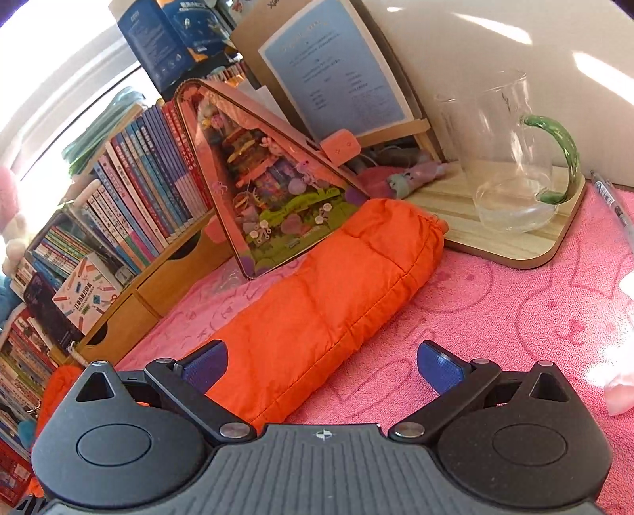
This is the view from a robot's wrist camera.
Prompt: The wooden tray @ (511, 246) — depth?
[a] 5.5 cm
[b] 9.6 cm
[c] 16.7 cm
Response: [c] 16.7 cm

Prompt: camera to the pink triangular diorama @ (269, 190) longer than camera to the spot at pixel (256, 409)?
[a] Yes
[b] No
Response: [a] Yes

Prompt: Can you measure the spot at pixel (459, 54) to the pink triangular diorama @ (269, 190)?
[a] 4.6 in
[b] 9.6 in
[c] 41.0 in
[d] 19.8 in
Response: [b] 9.6 in

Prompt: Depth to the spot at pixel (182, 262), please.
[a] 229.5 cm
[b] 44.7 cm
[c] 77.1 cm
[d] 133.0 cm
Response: [b] 44.7 cm

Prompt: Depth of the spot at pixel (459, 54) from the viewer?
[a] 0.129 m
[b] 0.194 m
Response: [b] 0.194 m

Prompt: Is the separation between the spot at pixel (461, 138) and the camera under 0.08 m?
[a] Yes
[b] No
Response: [b] No

